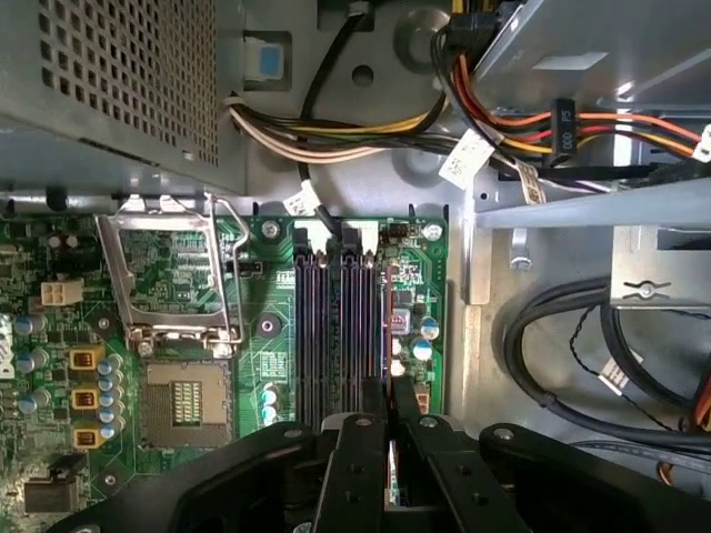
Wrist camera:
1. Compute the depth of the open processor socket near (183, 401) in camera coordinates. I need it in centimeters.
About 20.2 centimeters from the camera.
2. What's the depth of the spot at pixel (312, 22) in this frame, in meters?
Looks like 0.197 meters.
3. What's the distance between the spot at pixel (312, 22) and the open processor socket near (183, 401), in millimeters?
Best guess: 183 millimeters.
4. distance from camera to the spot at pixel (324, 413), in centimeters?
Its depth is about 19.8 centimeters.
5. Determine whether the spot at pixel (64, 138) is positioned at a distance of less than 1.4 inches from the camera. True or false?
false
